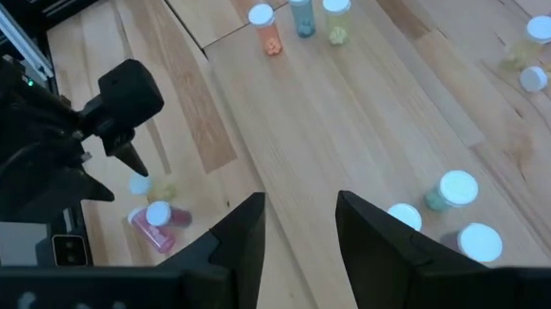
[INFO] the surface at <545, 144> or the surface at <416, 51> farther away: The surface at <416, 51>
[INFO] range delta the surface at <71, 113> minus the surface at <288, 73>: -123 mm
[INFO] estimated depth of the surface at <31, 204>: 206 mm
